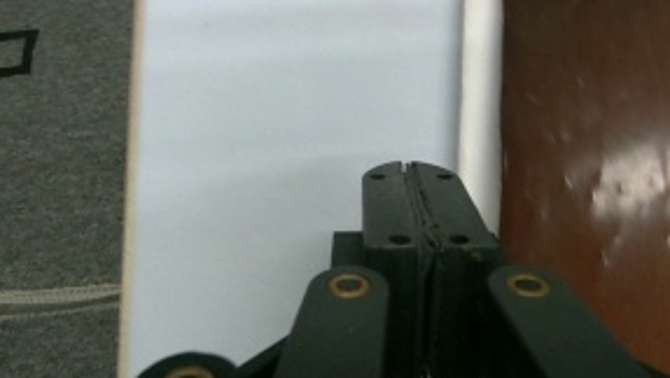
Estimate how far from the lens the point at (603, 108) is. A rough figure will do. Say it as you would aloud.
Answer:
five inches
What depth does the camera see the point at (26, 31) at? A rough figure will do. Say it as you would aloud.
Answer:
forty-one inches
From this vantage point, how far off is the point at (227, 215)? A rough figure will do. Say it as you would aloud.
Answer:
five inches
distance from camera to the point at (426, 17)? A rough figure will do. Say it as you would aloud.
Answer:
six inches
